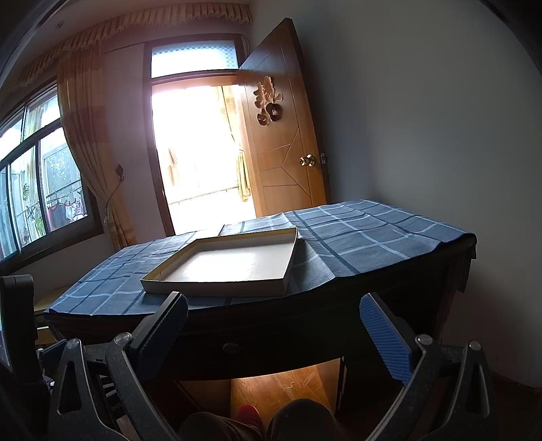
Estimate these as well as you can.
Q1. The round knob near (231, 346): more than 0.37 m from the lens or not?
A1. no

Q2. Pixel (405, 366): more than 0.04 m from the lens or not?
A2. yes

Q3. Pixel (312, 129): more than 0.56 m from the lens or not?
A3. yes

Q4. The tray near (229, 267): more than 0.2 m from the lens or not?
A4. yes

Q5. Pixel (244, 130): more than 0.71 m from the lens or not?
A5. yes

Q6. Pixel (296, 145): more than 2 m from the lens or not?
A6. no

